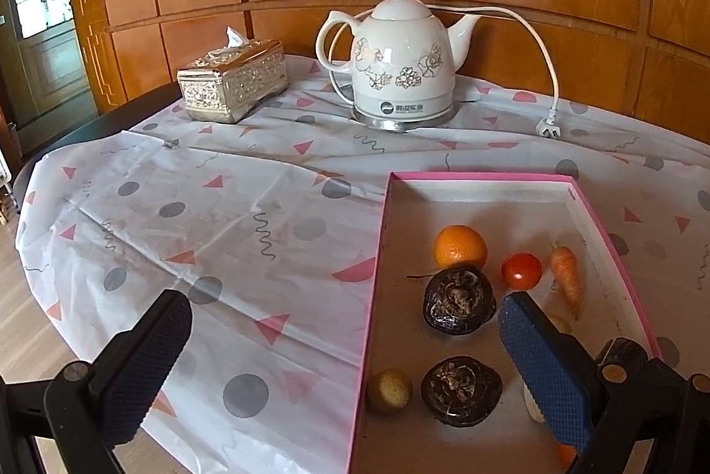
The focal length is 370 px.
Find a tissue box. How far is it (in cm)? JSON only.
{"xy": [225, 84], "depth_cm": 52.2}
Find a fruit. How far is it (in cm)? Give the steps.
Pixel: (458, 243)
Opposite edges: (433, 247), (486, 245)
Apparent size = sqrt((486 - 433)**2 + (247 - 245)**2) = 53 px
Real size ~ 3.7 cm
Depth = focal length * real size / apparent size = 370 * 3.7 / 53 = 25.8 cm
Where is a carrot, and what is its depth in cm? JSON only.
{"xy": [561, 257], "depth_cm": 23.8}
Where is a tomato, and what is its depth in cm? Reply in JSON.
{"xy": [521, 270], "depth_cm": 23.1}
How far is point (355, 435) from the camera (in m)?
0.145
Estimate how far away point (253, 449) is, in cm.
16.9
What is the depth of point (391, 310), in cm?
24.1
